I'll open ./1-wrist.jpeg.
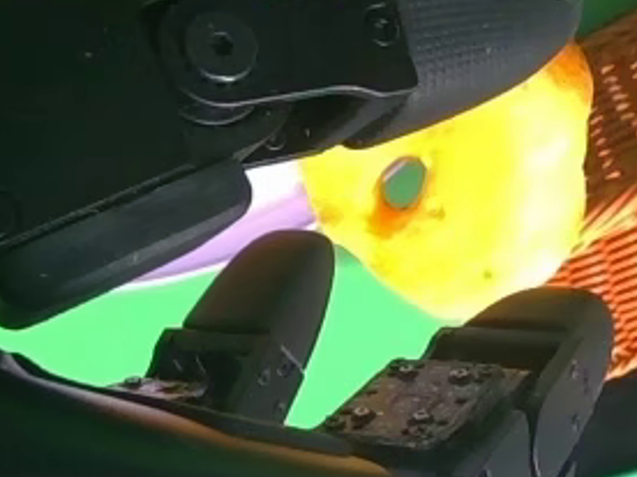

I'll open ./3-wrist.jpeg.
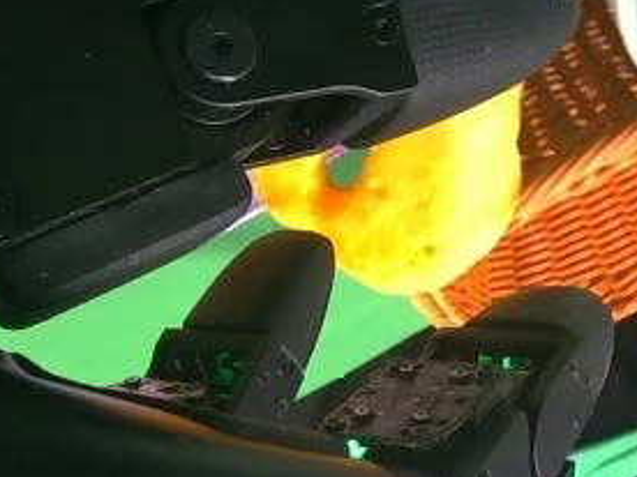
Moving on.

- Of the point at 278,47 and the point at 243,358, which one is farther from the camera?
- The point at 243,358
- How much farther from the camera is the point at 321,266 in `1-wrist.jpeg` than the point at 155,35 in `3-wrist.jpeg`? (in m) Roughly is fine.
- 0.08 m
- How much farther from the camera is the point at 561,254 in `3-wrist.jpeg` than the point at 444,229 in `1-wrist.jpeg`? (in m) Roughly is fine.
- 0.17 m
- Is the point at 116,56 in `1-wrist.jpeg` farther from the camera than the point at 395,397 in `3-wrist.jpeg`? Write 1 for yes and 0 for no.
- 0
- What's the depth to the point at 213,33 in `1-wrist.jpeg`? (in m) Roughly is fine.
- 0.08 m
